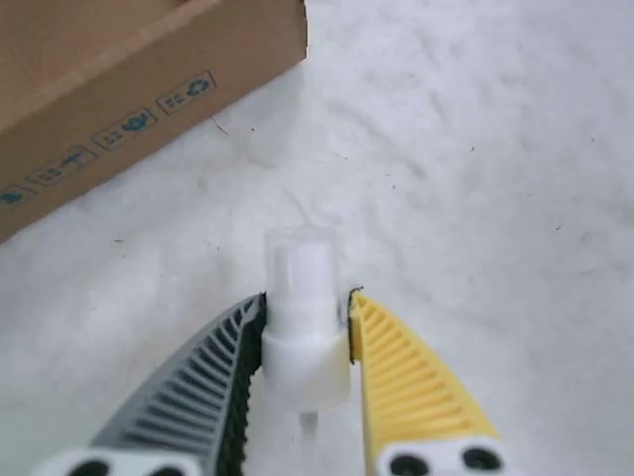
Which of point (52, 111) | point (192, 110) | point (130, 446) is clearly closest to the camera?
point (130, 446)

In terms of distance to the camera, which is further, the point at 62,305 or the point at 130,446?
the point at 62,305

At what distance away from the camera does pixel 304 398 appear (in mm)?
116

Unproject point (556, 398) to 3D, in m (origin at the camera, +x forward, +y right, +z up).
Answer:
(0.158, 0.084, -0.056)

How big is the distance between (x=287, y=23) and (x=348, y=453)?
0.15m

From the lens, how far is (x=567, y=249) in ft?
0.55

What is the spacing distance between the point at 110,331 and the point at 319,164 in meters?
0.10

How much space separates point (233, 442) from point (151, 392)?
0.066 ft

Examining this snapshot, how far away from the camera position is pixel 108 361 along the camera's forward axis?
16.6cm

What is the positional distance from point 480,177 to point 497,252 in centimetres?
2.9

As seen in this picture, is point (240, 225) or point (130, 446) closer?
point (130, 446)

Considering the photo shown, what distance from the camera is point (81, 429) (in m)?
0.16

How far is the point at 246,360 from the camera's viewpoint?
10.8 cm

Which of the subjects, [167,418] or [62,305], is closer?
[167,418]

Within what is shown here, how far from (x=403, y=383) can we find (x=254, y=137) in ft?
0.39

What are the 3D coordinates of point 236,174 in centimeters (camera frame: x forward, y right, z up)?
(17.8, -3.3, 2.6)

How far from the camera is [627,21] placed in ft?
0.57

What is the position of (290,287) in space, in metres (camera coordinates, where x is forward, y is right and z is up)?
(0.120, -0.007, -0.013)

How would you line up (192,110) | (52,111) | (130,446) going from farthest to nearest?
(192,110)
(52,111)
(130,446)

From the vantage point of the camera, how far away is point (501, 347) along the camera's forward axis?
6.40 inches

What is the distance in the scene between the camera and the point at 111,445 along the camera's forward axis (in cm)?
7.7

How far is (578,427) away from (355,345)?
0.319 feet

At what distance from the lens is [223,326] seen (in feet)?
0.38
